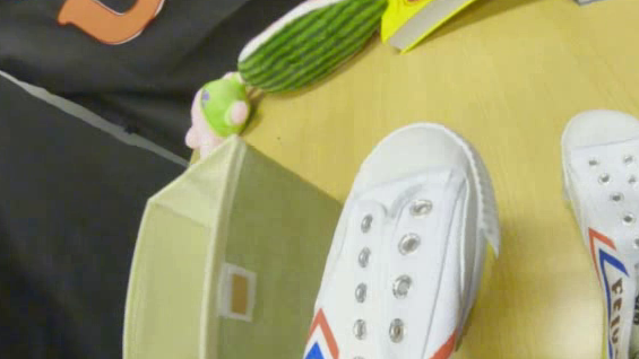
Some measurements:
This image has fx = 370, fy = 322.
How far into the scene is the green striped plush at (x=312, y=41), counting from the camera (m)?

0.567 meters

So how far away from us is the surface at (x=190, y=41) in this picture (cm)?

88.0 centimeters

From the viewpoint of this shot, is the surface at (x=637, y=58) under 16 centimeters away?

No

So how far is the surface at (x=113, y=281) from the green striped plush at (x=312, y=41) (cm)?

96.3 centimeters

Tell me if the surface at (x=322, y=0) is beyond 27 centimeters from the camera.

Yes

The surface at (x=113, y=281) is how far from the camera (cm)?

99.7 centimeters

